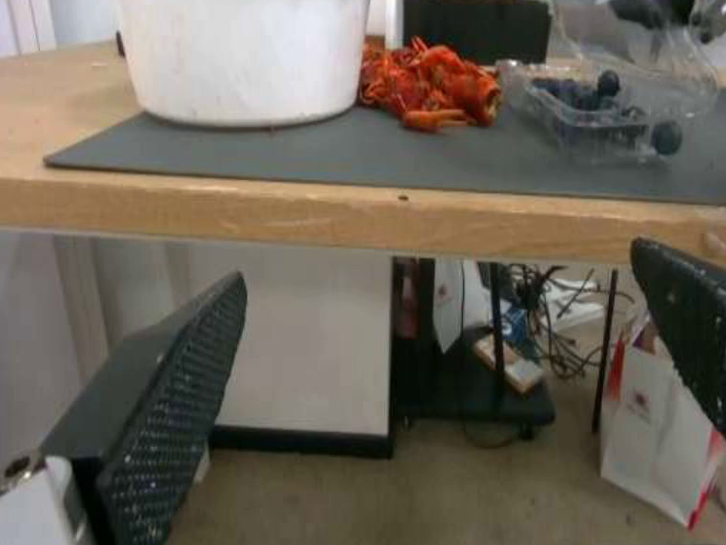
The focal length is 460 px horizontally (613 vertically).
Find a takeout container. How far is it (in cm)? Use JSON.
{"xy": [240, 36], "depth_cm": 31.2}
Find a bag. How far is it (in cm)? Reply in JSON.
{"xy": [662, 451], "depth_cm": 103.7}
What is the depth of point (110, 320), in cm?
102.6
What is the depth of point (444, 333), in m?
1.315
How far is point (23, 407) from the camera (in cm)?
78.2
